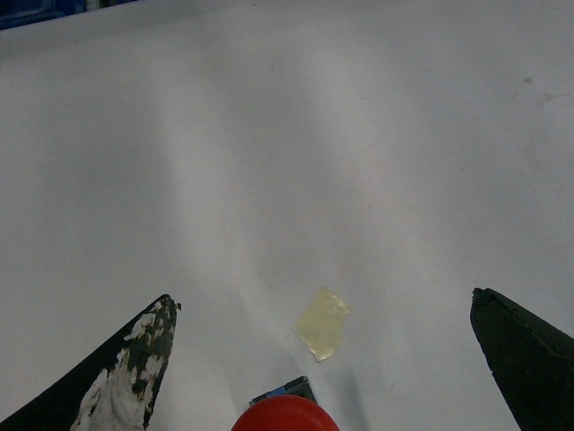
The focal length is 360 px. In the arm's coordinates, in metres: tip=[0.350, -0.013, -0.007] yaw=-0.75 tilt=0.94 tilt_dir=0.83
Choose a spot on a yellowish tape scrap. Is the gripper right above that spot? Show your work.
Yellowish tape scrap: pixel (323, 323)
Spot straight below the gripper: (316, 340)
Offset right in the image ≈ 0.005 m
Offset up in the image ≈ 0.008 m
Image right, in the arm's axes = (cos(yaw), sin(yaw)) = (cos(-0.75), sin(-0.75)) = (0.732, -0.682)
Image up, in the arm's axes = (-sin(yaw), cos(yaw)) = (0.682, 0.732)
Move = offset right × image right + offset up × image up = 0.005 × (0.732, -0.682) + 0.008 × (0.682, 0.732) = (0.009, 0.002) m
New position = tip + move = (0.350, -0.013) + (0.009, 0.002) = (0.359, -0.011) m
Length of the move = √(0.009² + 0.002²) = 0.009 m
Lined up (within 0.02 m)? 0.009 < 0.02, so yes
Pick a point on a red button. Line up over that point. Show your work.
Red button: pixel (284, 412)
Spot straight below the gripper: (316, 340)
Offset right in the image ≈ -0.012 m
Offset up in the image ≈ -0.028 m
Image right, in the arm's axes = (cos(yaw), sin(yaw)) = (cos(-0.75), sin(-0.75)) = (0.732, -0.682)
Image up, in the arm's axes = (-sin(yaw), cos(yaw)) = (0.682, 0.732)
Move = offset right × image right + offset up × image up = -0.012 × (0.732, -0.682) + (-0.028) × (0.682, 0.732) = (-0.028, -0.012) m
New position = tip + move = (0.350, -0.013) + (-0.028, -0.012) = (0.322, -0.025) m
Length of the move = √((-0.028)² + (-0.012)²) = 0.030 m
Lined up already (within 0.02 m)? 0.030 ≥ 0.02, so no
